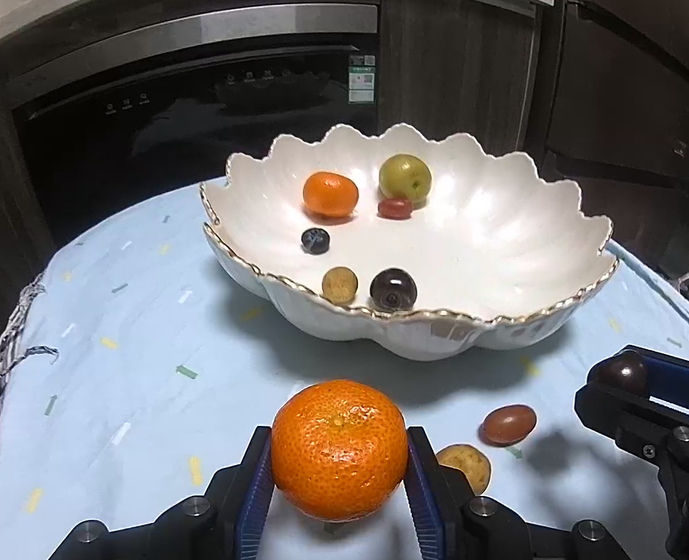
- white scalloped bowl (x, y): (526, 317)
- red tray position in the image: Not found
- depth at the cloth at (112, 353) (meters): 0.202
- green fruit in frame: Yes
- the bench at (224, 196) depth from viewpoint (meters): Not in this picture
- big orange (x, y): (340, 451)
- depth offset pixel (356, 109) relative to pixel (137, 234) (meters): 0.254
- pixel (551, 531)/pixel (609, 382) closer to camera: pixel (551, 531)
